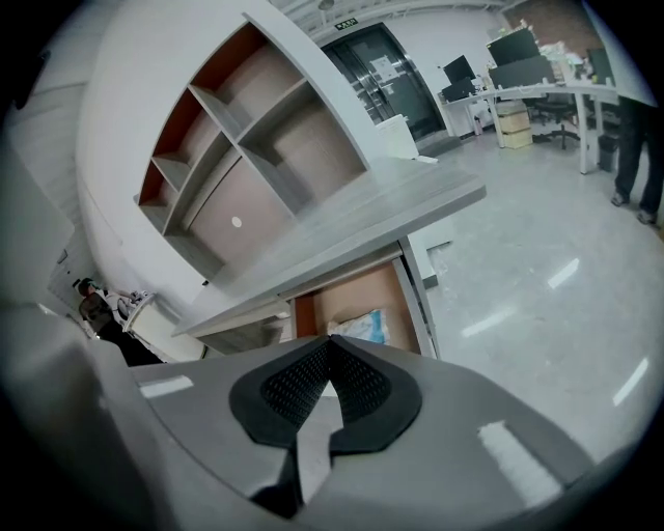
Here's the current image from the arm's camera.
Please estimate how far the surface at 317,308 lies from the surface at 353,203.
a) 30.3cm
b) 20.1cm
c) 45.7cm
b
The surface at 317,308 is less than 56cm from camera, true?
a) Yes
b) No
a
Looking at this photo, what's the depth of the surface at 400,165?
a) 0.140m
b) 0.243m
b
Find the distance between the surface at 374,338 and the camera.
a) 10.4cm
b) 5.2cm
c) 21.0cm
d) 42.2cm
c
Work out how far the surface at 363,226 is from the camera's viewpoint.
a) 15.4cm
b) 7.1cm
a
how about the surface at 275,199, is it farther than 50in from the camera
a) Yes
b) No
b
